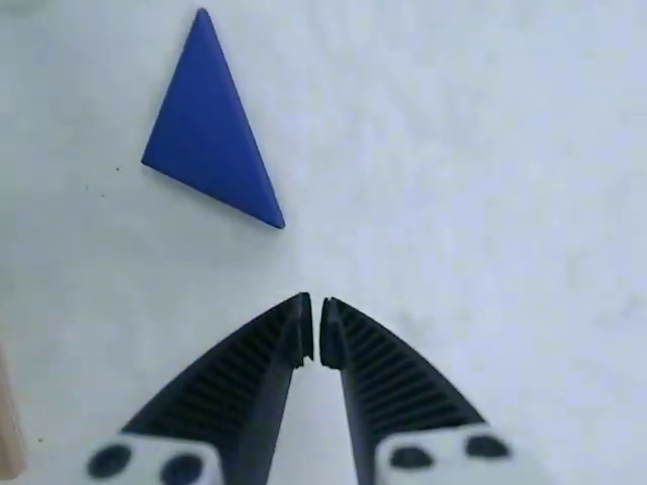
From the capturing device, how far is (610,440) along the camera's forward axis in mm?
164

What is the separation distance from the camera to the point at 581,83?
0.438ft

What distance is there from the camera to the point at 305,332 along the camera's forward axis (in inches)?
4.92

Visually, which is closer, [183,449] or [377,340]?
[183,449]

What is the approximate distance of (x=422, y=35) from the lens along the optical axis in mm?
132

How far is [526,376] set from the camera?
159 mm

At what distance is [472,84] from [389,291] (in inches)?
2.73

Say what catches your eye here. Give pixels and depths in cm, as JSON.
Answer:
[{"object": "dark blue triangle", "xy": [206, 130], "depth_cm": 13.4}]

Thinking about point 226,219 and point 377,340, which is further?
point 226,219

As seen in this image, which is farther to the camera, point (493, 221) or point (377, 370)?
point (493, 221)

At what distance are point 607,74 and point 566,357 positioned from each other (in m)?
0.091

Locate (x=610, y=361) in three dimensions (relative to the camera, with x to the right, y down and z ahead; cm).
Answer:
(9.3, 4.0, 15.6)

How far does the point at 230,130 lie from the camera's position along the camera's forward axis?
0.134 metres

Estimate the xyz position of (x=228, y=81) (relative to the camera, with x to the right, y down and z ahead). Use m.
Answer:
(-0.031, -0.046, 0.131)

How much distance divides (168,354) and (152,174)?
64mm

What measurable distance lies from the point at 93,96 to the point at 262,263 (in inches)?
2.86

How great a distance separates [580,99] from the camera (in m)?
0.135

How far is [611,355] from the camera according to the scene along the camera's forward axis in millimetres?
155
